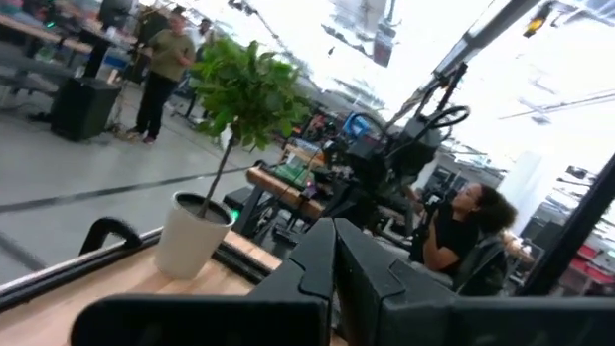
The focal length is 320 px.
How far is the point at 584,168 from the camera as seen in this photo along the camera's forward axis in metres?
4.111

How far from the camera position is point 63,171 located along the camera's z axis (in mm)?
2567

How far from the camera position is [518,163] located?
4379 millimetres

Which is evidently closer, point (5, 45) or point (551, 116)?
point (5, 45)

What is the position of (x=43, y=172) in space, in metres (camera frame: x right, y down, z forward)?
(-2.006, -0.004, 2.411)

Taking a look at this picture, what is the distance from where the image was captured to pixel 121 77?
4.271 m

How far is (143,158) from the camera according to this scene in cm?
364.4

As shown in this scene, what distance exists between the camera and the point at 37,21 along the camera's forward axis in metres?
3.186

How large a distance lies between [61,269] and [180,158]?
4.009 meters

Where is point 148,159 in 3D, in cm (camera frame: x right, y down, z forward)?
(-183.5, -15.4, 369.6)

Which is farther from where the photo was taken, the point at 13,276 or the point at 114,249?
the point at 13,276

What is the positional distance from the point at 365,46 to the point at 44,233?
174.47 inches

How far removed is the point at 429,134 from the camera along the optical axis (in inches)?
19.19

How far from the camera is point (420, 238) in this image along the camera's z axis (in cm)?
192.3

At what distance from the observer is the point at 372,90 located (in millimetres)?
4928

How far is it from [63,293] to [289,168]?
182.5 cm

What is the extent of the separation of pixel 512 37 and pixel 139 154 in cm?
428.7

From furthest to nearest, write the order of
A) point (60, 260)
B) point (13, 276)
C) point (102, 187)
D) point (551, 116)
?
point (551, 116) > point (102, 187) > point (60, 260) > point (13, 276)

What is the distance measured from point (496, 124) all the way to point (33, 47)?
18.478 ft

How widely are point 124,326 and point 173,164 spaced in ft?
13.890

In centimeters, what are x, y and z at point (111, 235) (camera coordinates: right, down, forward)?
(-38.1, 12.1, 61.9)

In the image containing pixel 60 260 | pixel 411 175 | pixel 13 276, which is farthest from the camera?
pixel 60 260

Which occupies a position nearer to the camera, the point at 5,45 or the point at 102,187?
the point at 102,187
